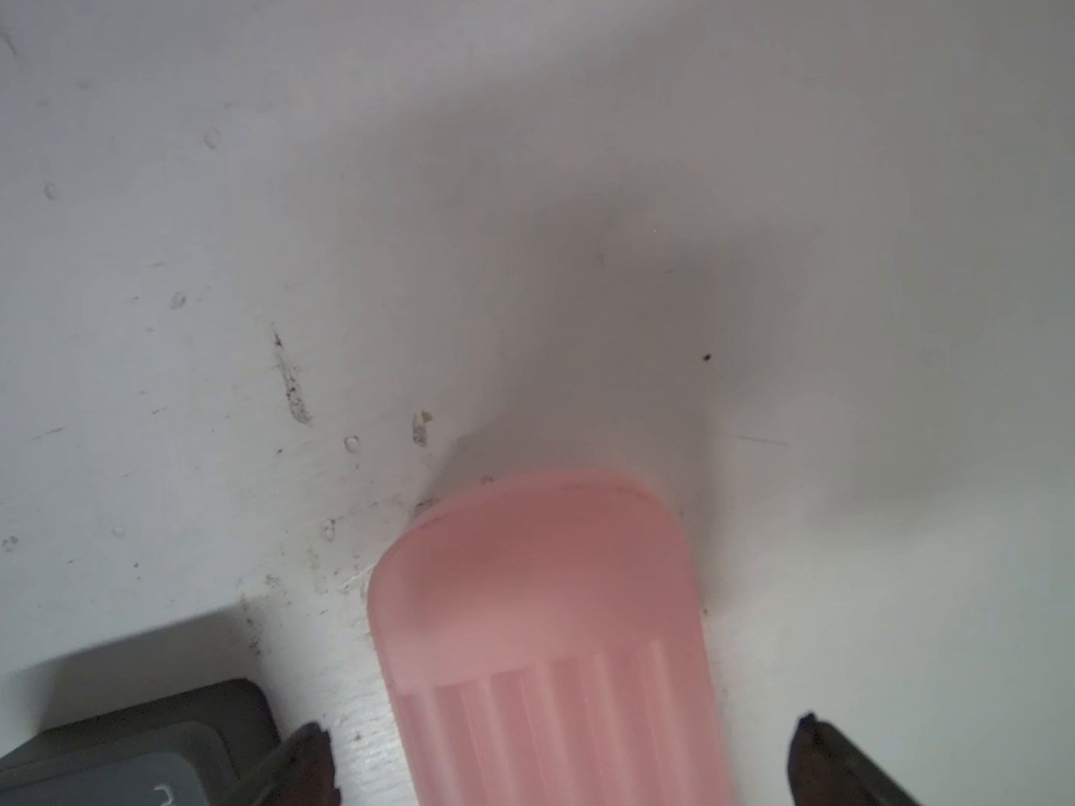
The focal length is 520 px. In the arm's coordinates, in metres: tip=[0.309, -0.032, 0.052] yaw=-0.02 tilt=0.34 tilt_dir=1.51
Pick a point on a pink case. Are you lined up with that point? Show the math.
Pink case: pixel (535, 611)
Going straight down, the gripper lands at: (560, 677)
Error right in the picture: about -0.006 m
Error up in the picture: about 0.015 m
Picture right, in the arm's axes = (cos(yaw), sin(yaw)) = (cos(-0.02), sin(-0.02)) = (1.000, -0.020)
Picture up, in the arm's axes = (-sin(yaw), cos(yaw)) = (0.020, 1.000)
Move = error right * picture right + error up * picture up = -0.006 * (1.000, -0.020) + 0.015 * (0.020, 1.000) = (-0.006, 0.015) m
Target = tip + move = (0.309, -0.032) + (-0.006, 0.015) = (0.303, -0.017) m
Length of the move = sqrt((-0.006)^2 + 0.015^2) = 0.016 m
Lined up (within 0.02 m)? 0.016 < 0.02, so yes
